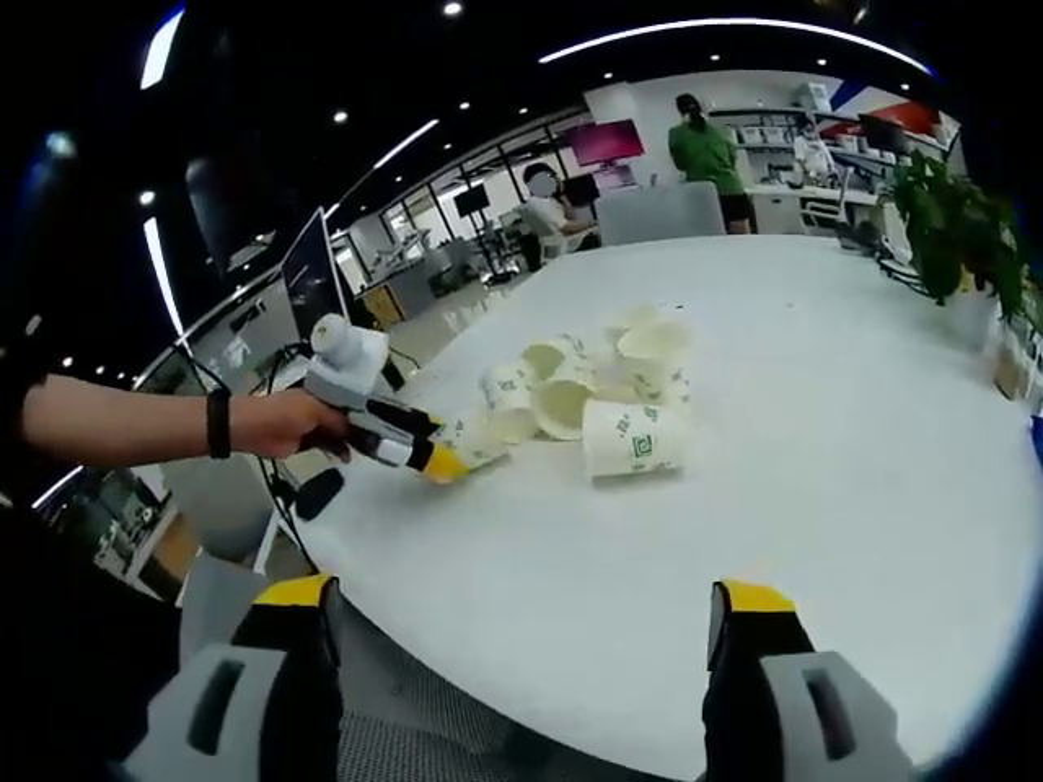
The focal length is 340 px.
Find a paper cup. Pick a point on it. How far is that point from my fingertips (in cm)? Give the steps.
Where the fingertips would meet: at (551, 559), depth ≈ 12.8 cm
Paper cup: at (628, 439), depth ≈ 26.3 cm
Forward = object depth − fingertip depth = 26.3 − 12.8 = 13.5 cm
Right of the fingertips ≈ 7.2 cm
Down from the fingertips ≈ -4.0 cm
Straight-line distance = √(forward² + right² + down²) = √(13.5² + 7.2² + (-4.0)²) = 15.8 cm
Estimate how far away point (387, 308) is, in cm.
446.4
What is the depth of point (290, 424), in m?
0.259
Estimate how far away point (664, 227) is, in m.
0.932
